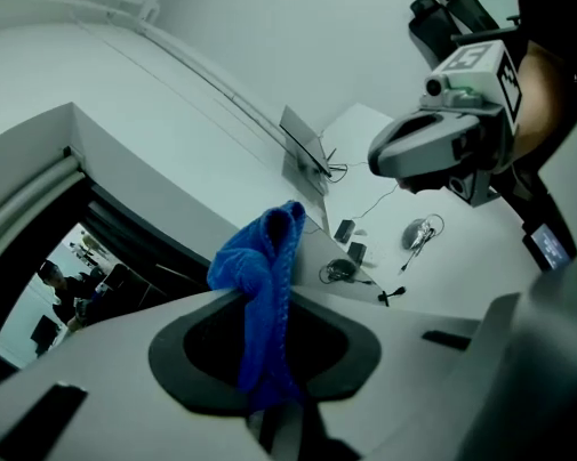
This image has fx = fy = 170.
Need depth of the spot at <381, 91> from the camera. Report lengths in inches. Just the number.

50.1

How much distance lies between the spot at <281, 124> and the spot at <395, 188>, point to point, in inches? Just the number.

21.4

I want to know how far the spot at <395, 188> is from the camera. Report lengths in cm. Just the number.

65.3

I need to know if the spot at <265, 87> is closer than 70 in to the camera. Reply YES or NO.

YES

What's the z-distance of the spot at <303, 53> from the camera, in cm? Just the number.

101.7

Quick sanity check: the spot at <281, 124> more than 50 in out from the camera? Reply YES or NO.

NO

